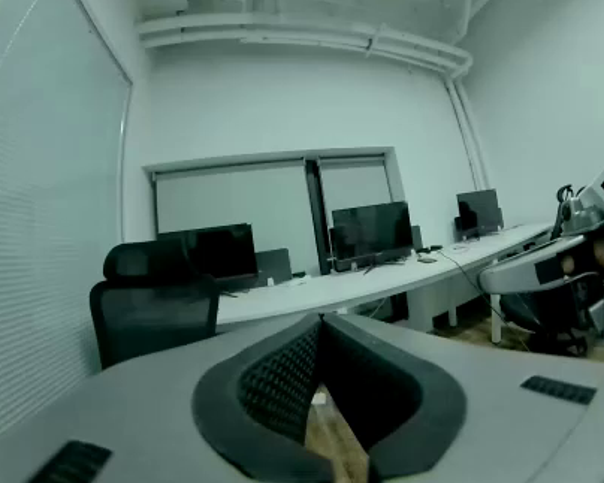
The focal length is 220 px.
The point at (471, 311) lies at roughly 2.13 metres from the camera.
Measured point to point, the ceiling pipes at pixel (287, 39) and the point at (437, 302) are 3.01 metres apart.
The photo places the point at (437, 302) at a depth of 2.07 metres.
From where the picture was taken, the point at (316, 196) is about 2.13 metres away.
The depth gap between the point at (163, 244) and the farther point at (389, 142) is 1.16 metres.
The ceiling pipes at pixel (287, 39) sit 1.63 metres from the camera.
